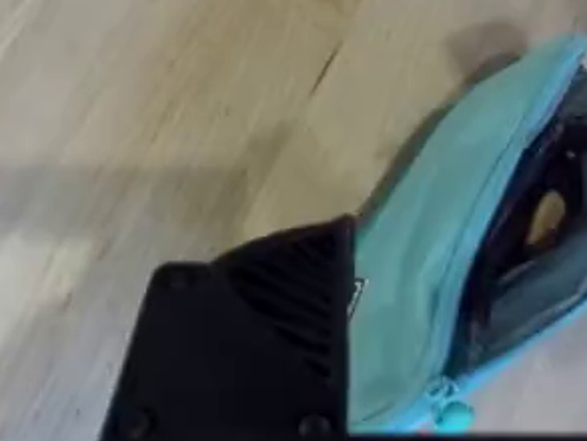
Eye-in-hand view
### Need depth of the surface at 423,65 from the camera. Use millimeters. Answer in JSON.
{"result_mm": 410}

### Need depth of the surface at 395,149 from the camera. Use millimeters. Answer in JSON.
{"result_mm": 403}

### Need depth of the surface at 73,27 from the camera. Use millimeters. Answer in JSON.
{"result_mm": 372}

